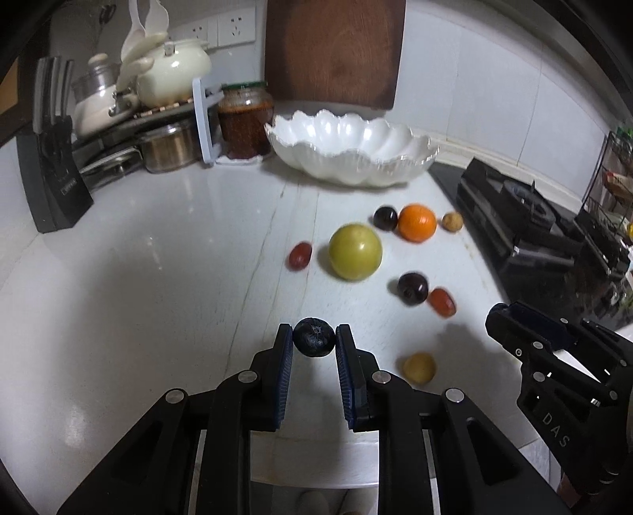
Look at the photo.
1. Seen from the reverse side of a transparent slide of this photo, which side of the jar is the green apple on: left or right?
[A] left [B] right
[A] left
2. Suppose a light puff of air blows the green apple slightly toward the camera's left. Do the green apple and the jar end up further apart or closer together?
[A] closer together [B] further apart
[A] closer together
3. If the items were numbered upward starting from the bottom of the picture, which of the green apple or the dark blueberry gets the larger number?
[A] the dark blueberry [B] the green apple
[B] the green apple
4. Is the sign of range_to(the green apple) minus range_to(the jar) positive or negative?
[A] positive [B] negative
[B] negative
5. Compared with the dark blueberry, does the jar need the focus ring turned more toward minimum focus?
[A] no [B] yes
[A] no
